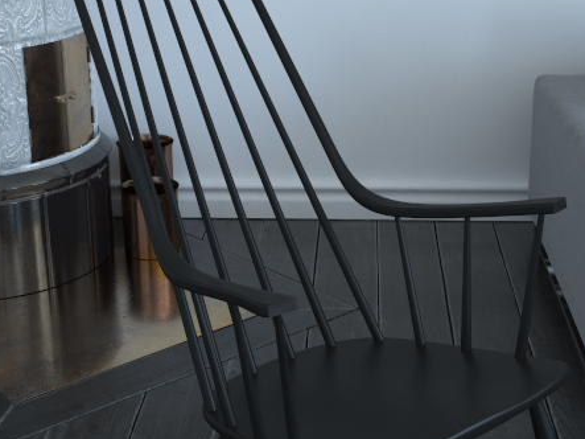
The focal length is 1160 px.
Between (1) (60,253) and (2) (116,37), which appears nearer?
(1) (60,253)

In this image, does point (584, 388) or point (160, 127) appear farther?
point (160, 127)

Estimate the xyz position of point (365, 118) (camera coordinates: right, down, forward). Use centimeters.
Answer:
(22, -31, 353)

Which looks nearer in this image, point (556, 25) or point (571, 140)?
point (571, 140)

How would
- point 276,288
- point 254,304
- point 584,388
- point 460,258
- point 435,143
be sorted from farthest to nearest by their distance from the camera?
1. point 435,143
2. point 460,258
3. point 276,288
4. point 584,388
5. point 254,304

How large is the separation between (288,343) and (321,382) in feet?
0.50

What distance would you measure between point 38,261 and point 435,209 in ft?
4.81

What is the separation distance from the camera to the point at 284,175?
3.61 meters

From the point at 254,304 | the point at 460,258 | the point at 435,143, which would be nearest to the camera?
the point at 254,304

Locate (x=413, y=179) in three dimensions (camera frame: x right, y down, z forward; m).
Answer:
(0.37, -0.12, 3.59)

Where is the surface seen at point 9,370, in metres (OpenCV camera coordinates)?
(-0.66, 0.35, 2.67)

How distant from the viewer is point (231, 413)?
5.75 ft

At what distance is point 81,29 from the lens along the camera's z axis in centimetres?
309

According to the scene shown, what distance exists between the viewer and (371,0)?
341 centimetres

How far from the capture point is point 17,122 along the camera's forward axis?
9.71ft

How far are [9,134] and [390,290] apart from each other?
1.08 metres

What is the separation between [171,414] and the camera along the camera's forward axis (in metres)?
2.49

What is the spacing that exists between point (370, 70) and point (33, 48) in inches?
41.3

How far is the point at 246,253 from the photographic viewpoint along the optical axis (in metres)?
3.37

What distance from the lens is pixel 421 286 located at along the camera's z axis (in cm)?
313

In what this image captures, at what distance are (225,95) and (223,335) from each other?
37.2 inches

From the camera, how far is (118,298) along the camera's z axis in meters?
3.06

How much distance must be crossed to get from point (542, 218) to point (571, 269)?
95cm
